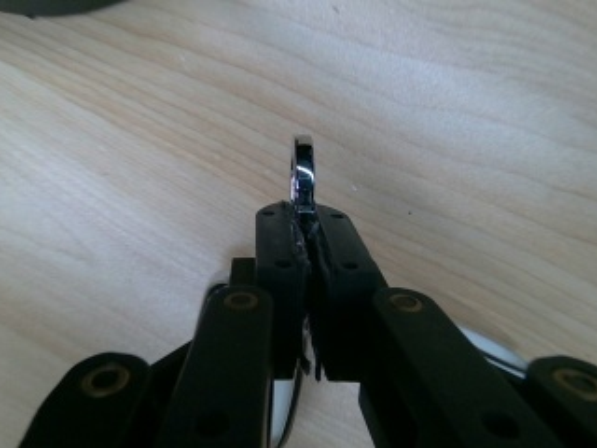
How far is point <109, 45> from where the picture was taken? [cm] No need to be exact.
14cm
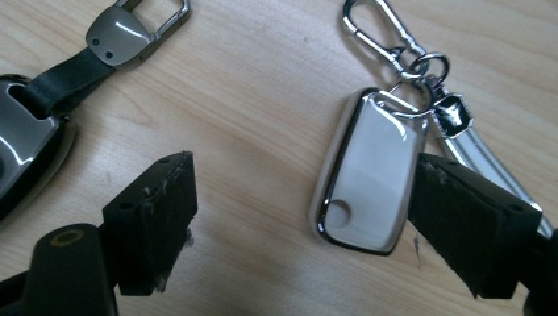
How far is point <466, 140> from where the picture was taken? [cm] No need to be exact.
13cm
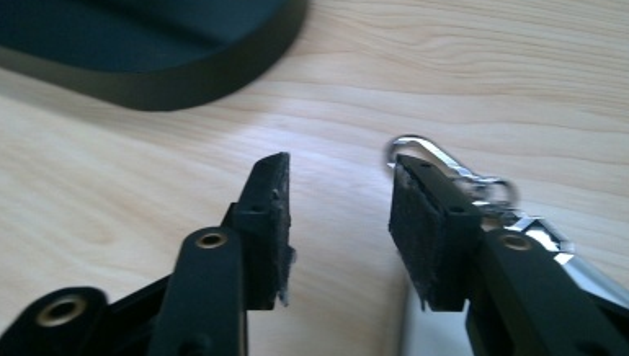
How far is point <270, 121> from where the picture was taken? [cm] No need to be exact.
17cm
